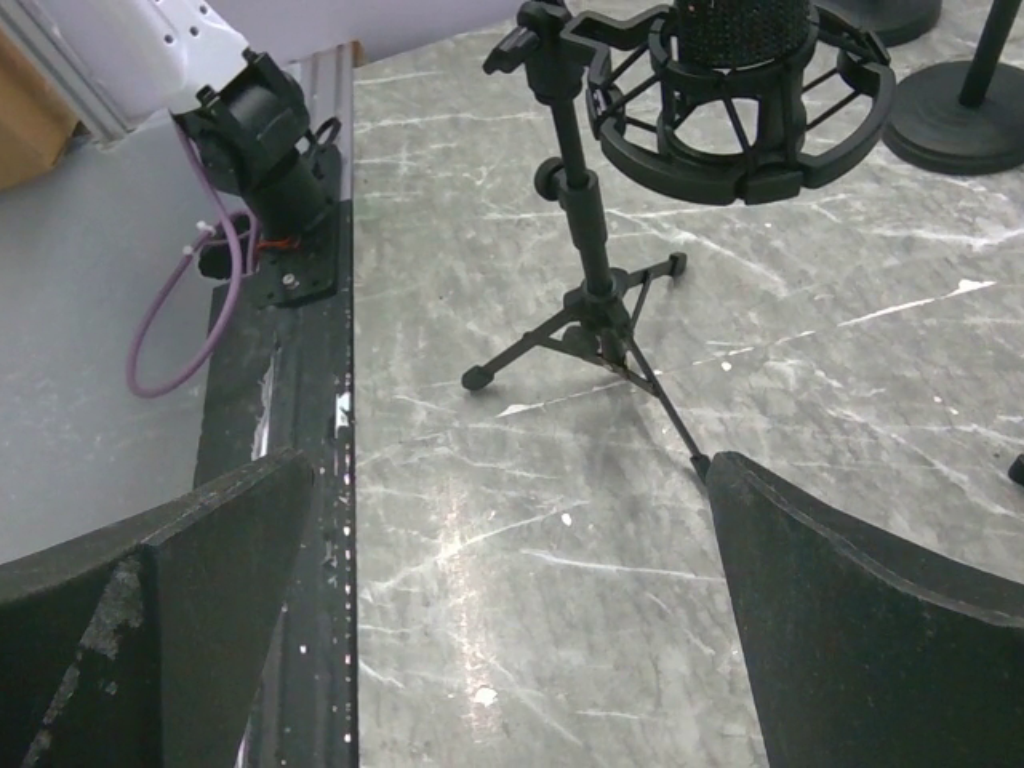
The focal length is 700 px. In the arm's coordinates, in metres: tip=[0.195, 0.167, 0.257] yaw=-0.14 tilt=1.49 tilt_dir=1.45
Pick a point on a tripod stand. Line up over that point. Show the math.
Tripod stand: pixel (596, 319)
Going straight down, the gripper lands at: (632, 699)
Offset right in the picture ≈ 0.003 m
Offset up in the picture ≈ 0.187 m
Picture right, in the arm's axes = (cos(yaw), sin(yaw)) = (cos(-0.14), sin(-0.14)) = (0.990, -0.140)
Picture up, in the arm's axes = (-sin(yaw), cos(yaw)) = (0.140, 0.990)
Move = offset right × picture right + offset up × picture up = 0.003 × (0.990, -0.140) + 0.187 × (0.140, 0.990) = (0.029, 0.185) m
Goal = tip + move = (0.195, 0.167) + (0.029, 0.185) = (0.224, 0.352) m
Distance to move = √(0.029² + 0.185²) = 0.187 m
Lined up before the move (within 0.02 m)? 0.187 ≥ 0.02, so no
